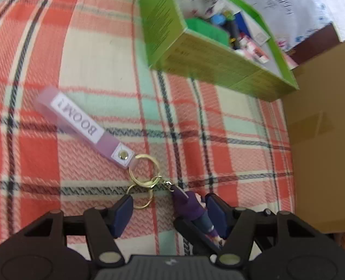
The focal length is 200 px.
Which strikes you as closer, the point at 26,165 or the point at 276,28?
the point at 26,165

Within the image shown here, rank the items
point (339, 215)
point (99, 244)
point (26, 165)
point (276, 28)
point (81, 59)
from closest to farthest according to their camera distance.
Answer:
1. point (99, 244)
2. point (26, 165)
3. point (81, 59)
4. point (339, 215)
5. point (276, 28)

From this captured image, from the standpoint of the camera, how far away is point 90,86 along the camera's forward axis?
17.0 centimetres

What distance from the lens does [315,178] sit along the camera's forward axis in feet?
0.974

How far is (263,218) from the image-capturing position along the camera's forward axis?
87 mm

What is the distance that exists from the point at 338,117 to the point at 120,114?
36.3 cm

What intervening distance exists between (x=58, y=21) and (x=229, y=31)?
0.243 m

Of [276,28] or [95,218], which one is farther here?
[276,28]

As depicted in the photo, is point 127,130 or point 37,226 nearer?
point 37,226

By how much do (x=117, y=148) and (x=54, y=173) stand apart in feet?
0.178

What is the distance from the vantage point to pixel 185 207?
167 millimetres

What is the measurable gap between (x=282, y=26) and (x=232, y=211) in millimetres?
643

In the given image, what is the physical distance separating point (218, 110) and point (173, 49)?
106 millimetres

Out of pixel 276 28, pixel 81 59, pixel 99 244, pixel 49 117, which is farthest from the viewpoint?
pixel 276 28

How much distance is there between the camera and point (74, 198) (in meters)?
0.134

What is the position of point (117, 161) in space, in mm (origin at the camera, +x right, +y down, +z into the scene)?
(-44, 17, 157)

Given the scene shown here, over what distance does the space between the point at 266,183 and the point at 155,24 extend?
26.1 cm

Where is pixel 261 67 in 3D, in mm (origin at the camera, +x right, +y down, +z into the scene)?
(116, -96, 236)

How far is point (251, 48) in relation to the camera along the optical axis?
1.020ft

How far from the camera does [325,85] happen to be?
1.021 feet

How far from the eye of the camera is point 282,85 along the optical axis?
29.4 centimetres

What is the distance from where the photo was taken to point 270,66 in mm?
365

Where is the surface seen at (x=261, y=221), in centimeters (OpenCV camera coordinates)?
(4.3, 3.8, 8.5)
